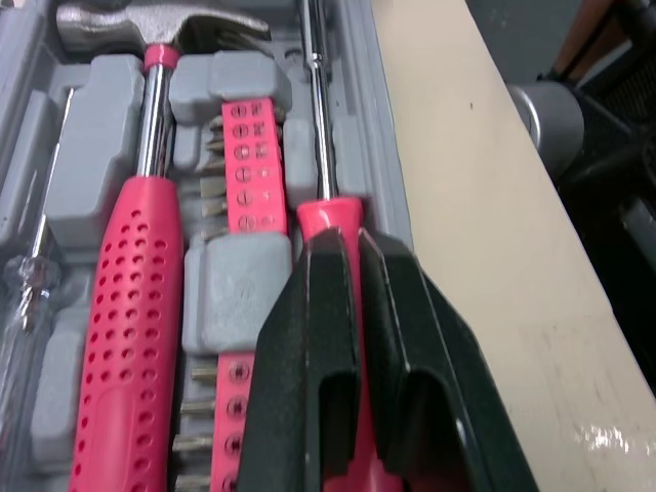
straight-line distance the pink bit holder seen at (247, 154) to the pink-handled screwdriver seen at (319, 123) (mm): 24
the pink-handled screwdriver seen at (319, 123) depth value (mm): 121
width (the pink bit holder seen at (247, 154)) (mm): 16
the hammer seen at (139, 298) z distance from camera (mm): 96
